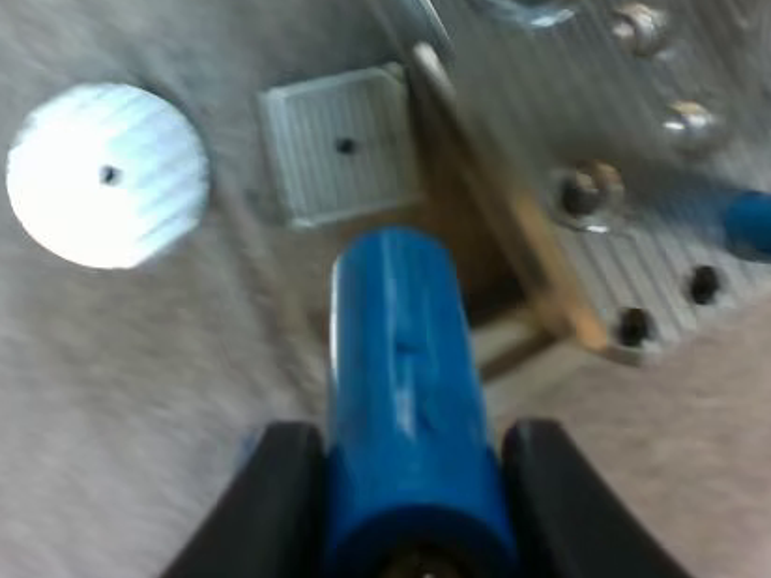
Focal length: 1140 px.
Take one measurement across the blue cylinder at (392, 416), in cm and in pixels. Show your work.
Physical size ≈ 1.5 cm
Edges: (330, 416), (485, 416)
Apparent size = 485 - 330 = 155 px
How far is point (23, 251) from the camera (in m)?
0.327
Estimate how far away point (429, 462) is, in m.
0.095
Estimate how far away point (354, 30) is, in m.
0.343
